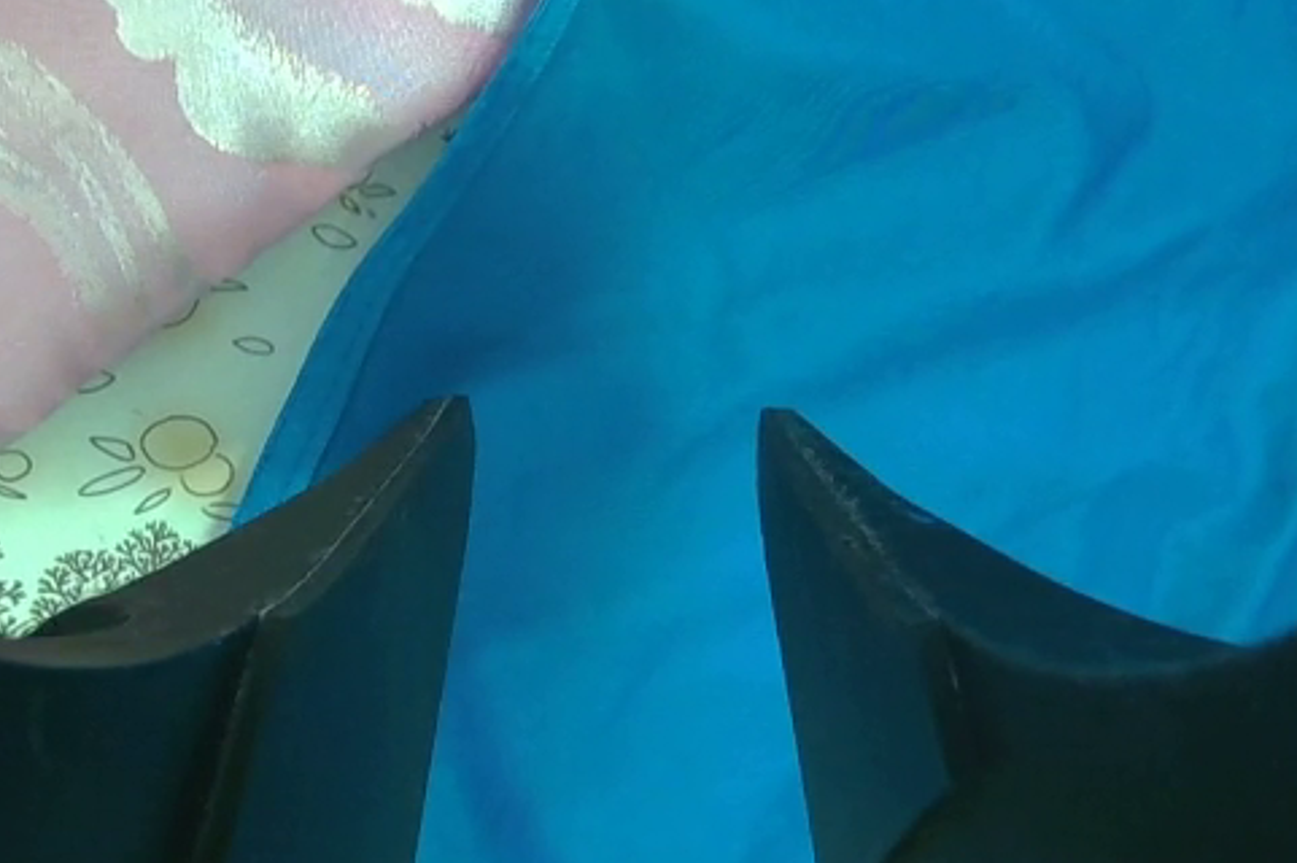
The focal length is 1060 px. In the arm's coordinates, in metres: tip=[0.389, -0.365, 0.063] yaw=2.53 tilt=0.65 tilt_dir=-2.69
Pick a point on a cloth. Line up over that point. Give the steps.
Cloth: at (999, 95)
Going straight down, the gripper lands at: (538, 341)
Offset right in the image ≈ 0.086 m
Offset up in the image ≈ 0.039 m
Image right, in the arm's axes = (cos(yaw), sin(yaw)) = (cos(2.53), sin(2.53)) = (-0.819, 0.574)
Image up, in the arm's axes = (-sin(yaw), cos(yaw)) = (-0.574, -0.819)
Move = offset right * image right + offset up * image up = 0.086 * (-0.819, 0.574) + 0.039 * (-0.574, -0.819) = (-0.093, 0.017) m
Target = tip + move = (0.389, -0.365) + (-0.093, 0.017) = (0.296, -0.348) m
Distance to move = sqrt((-0.093)^2 + 0.017^2) = 0.095 m
Lined up before moving (within 0.02 m)? 0.095 >= 0.02, so no
